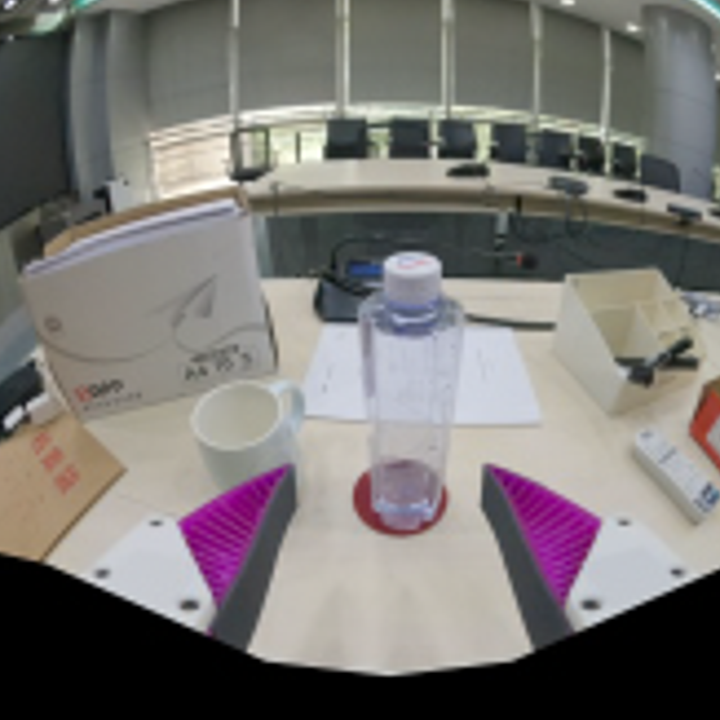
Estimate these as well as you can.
* **depth to the table at 382,607:** 26.6 centimetres
* **pixel 284,426 depth from viewpoint:** 31.6 centimetres
* **true distance the white cup at 240,421 to the table at 382,607:** 21.3 centimetres
